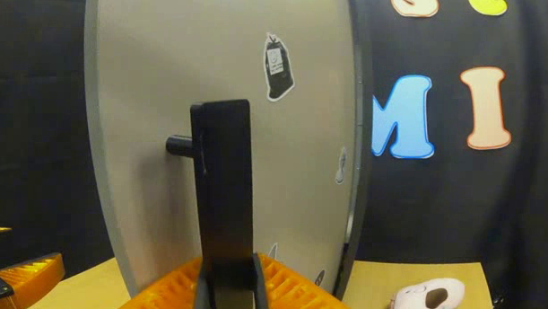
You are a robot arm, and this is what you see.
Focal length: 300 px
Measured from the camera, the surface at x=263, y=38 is 179 mm away.
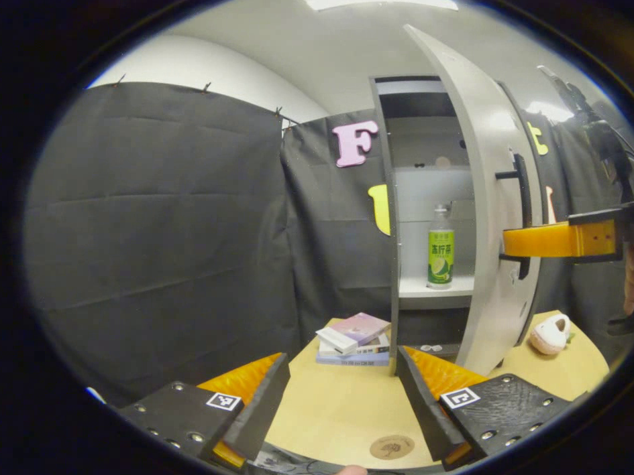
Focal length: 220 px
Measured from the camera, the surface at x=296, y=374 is 612 mm away.
